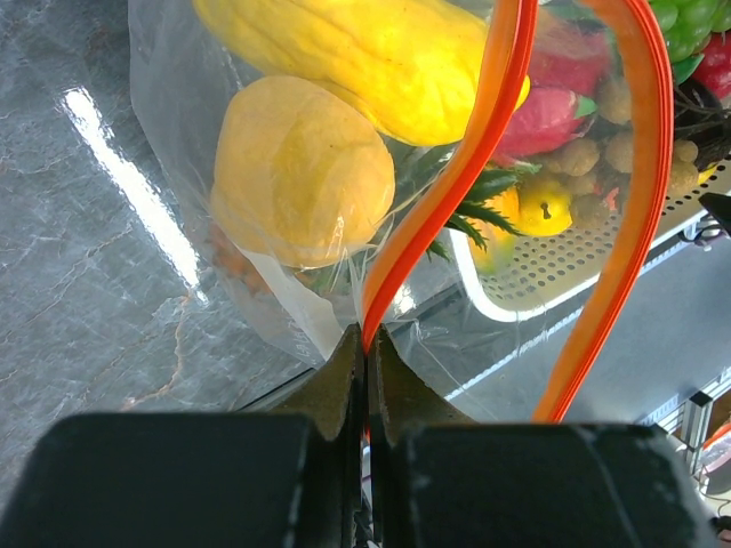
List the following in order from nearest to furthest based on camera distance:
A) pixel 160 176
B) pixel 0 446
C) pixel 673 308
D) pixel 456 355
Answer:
pixel 160 176
pixel 0 446
pixel 456 355
pixel 673 308

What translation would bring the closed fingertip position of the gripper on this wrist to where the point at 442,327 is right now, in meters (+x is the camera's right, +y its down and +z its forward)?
(0.075, 0.034, 0.315)

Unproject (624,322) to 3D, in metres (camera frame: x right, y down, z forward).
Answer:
(0.348, 0.064, 0.613)

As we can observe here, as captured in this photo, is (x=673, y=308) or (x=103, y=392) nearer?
(x=103, y=392)

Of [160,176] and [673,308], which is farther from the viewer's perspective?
[673,308]

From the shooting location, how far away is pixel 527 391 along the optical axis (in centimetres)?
58.2

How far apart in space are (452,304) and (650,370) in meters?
0.46

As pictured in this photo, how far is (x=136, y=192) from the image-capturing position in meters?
0.29

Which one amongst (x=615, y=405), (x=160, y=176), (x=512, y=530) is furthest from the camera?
(x=615, y=405)

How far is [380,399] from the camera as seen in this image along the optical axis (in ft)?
0.29

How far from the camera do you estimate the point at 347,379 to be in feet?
0.32

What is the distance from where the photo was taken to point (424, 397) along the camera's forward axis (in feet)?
0.29

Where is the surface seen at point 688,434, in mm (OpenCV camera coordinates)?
(617, 310, 864)

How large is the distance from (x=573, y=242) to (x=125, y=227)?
0.38m

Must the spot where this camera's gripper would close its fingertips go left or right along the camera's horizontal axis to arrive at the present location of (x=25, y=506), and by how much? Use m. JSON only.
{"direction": "left", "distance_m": 0.022}

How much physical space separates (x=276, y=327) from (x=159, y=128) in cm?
17.9

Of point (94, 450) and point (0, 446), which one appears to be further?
point (0, 446)

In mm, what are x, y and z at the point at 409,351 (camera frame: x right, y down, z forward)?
(38, 77, 458)

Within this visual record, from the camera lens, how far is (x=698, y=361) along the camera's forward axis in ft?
2.53

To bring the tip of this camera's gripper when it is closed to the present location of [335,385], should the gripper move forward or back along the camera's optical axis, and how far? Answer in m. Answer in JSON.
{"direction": "back", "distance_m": 0.056}

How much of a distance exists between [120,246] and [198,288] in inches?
2.39

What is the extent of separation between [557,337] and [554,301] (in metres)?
0.20

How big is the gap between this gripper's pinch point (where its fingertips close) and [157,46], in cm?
22.4

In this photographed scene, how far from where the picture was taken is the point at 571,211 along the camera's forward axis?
35.0 centimetres

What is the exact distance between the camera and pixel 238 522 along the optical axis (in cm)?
2.9

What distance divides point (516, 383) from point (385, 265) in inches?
19.58

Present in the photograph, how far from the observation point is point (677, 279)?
625 millimetres
